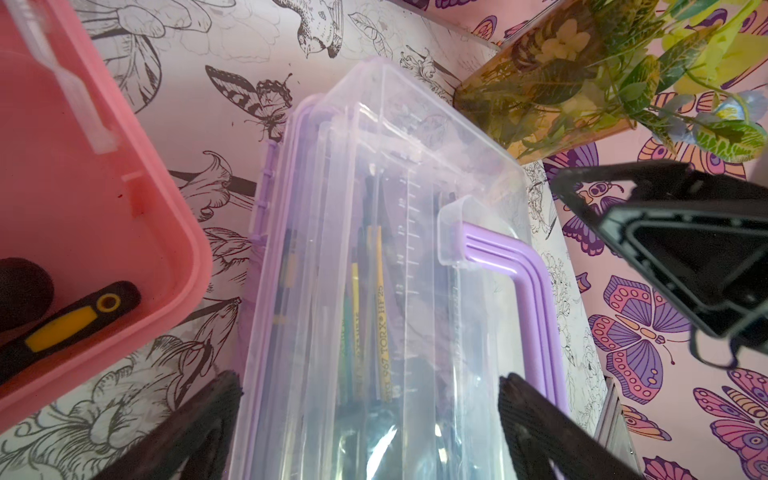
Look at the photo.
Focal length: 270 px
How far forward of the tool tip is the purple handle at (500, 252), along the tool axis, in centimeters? 5.4cm.
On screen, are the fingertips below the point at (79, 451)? No.
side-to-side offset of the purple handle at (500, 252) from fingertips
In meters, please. Right: 0.064m.
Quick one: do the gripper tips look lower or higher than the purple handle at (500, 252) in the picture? Lower.
